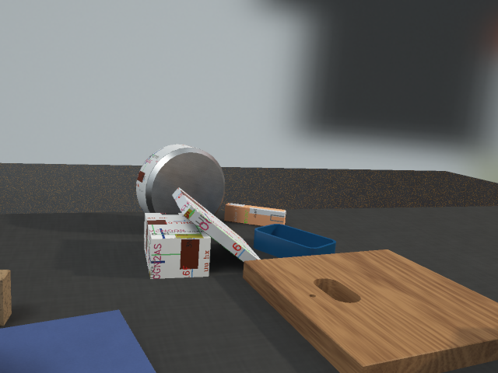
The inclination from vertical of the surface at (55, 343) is 90°.
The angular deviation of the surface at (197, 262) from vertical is 0°.
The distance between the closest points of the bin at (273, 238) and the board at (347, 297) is 0.005 m.
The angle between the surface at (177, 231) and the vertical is 90°.
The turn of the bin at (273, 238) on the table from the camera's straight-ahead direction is 48°.
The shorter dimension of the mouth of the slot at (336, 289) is 0.020 m.
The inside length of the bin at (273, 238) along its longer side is 0.067 m.
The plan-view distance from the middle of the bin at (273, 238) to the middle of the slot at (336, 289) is 0.112 m.
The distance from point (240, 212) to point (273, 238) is 0.103 m.
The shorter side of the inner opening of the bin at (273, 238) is 0.035 m.
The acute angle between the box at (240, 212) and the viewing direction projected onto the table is 77°.
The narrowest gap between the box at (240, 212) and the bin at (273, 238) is 0.043 m.
